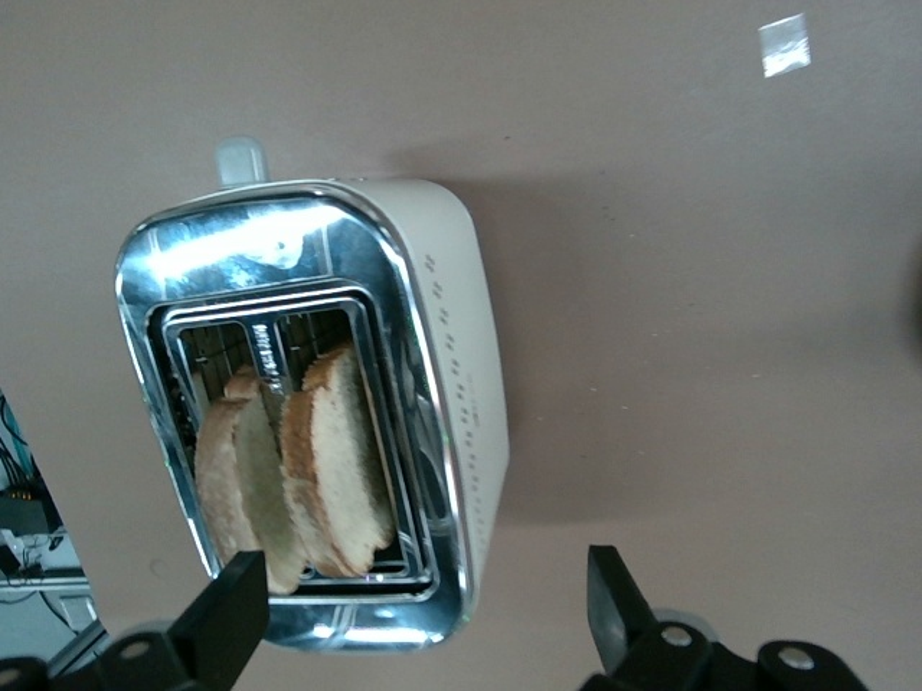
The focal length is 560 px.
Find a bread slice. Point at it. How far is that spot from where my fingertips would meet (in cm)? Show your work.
Where the fingertips would meet: pixel (430, 562), depth ≈ 16.4 cm
Bread slice: pixel (337, 497), depth ≈ 24.1 cm
Forward = object depth - fingertip depth = 24.1 - 16.4 = 7.7 cm
Right of the fingertips ≈ -4.5 cm
Down from the fingertips ≈ 0.1 cm
Total distance = √(forward² + right² + down²) = √(7.7² + (-4.5)² + 0.1²) = 8.9 cm
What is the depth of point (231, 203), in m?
0.238
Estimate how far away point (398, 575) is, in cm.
28.5
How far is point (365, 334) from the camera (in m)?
0.245
